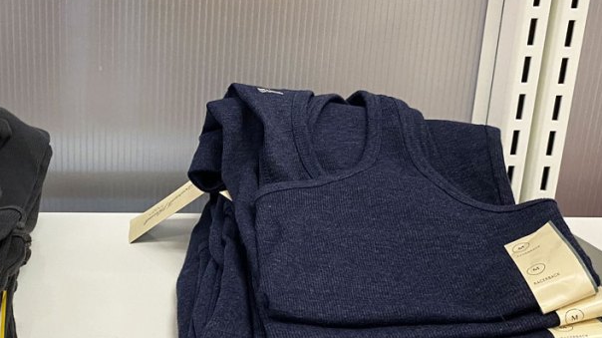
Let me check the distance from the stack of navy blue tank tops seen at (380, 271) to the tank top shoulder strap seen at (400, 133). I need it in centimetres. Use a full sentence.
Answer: A straight line from the stack of navy blue tank tops seen at (380, 271) to the tank top shoulder strap seen at (400, 133) would be 16.0 cm long.
